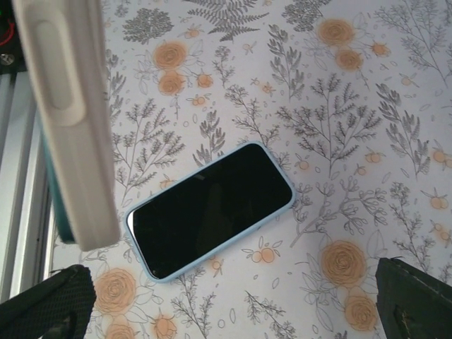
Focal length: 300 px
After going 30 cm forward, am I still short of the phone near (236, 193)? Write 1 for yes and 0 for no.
0
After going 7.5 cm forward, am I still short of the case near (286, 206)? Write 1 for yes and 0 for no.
1
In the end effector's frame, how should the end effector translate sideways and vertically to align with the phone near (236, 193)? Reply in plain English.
The gripper should go 0.1 cm to the left and 6.6 cm down.
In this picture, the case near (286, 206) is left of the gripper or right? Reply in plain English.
Right, I think.
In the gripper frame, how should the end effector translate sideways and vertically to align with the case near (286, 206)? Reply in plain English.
In the gripper frame, pointing the fingers straight at the case near (286, 206) calls for a shift of 4.3 cm to the right and 7.2 cm down.
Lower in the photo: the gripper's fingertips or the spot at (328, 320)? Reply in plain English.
In the photo, the spot at (328, 320) appears lower than the gripper's fingertips.
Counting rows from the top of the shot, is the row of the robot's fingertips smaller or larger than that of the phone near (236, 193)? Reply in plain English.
The row number is larger for the robot's fingertips.
